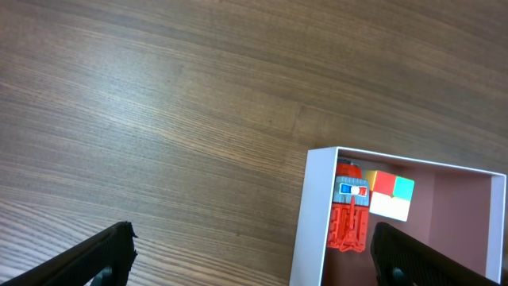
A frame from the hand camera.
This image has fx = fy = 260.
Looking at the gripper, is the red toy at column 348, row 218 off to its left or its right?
right
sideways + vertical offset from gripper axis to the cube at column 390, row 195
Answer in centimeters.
right by 15.8 centimeters, down by 11.3 centimeters
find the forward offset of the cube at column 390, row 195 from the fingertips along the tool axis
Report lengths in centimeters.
17.2 centimeters
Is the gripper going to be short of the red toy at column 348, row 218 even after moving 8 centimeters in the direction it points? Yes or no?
yes
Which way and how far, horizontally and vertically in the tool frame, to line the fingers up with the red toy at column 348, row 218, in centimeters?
right by 9.9 centimeters, down by 11.7 centimeters
